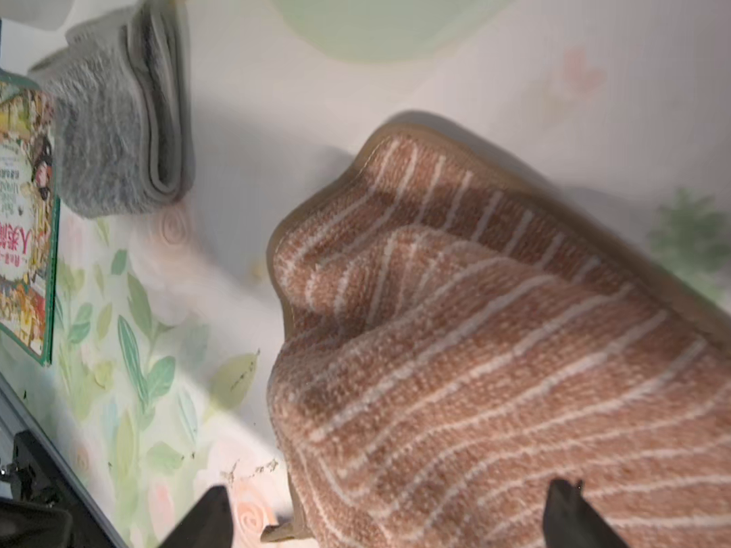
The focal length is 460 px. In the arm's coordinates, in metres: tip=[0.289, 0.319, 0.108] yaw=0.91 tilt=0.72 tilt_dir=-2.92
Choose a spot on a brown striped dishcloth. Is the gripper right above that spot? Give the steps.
Brown striped dishcloth: pixel (498, 356)
Going straight down, the gripper lands at: (469, 418)
Offset right in the picture ≈ 0.007 m
Offset up in the picture ≈ 0.018 m
Picture right, in the arm's axes = (cos(yaw), sin(yaw)) = (cos(0.91), sin(0.91)) = (0.614, 0.790)
Picture up, in the arm's axes = (-sin(yaw), cos(yaw)) = (-0.790, 0.614)
Move = offset right × picture right + offset up × picture up = 0.007 × (0.614, 0.790) + 0.018 × (-0.790, 0.614) = (-0.010, 0.017) m
Target = tip + move = (0.289, 0.319) + (-0.010, 0.017) = (0.279, 0.336) m
Length of the move = √((-0.010)² + 0.017²) = 0.01972 m
Lined up (within 0.02 m)? 0.01972 < 0.02, so yes
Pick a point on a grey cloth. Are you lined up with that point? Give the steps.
Grey cloth: pixel (110, 83)
Going straight down, the gripper lands at: (469, 418)
Offset right in the picture ≈ -0.257 m
Offset up in the picture ≈ 0.138 m
Picture right, in the arm's axes = (cos(yaw), sin(yaw)) = (cos(0.91), sin(0.91)) = (0.614, 0.790)
Picture up, in the arm's axes = (-sin(yaw), cos(yaw)) = (-0.790, 0.614)
Move = offset right × picture right + offset up × picture up = -0.257 × (0.614, 0.790) + 0.138 × (-0.790, 0.614) = (-0.267, -0.118) m
Target = tip + move = (0.289, 0.319) + (-0.267, -0.118) = (0.022, 0.201) m
Length of the move = √((-0.267)² + (-0.118)²) = 0.292 m
Lined up (within 0.02 m)? 0.292 ≥ 0.02, so no
